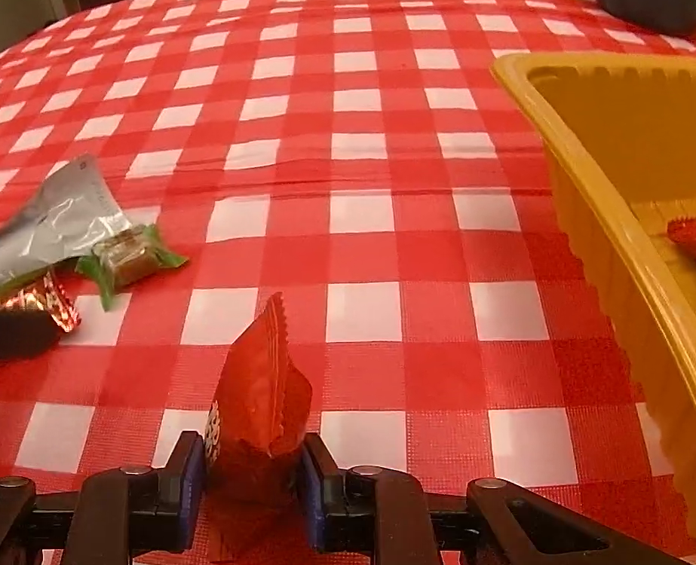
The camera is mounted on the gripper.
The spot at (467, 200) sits 9.7in from the camera.
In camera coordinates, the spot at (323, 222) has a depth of 9.6in.
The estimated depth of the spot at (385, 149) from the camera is 11.0in.
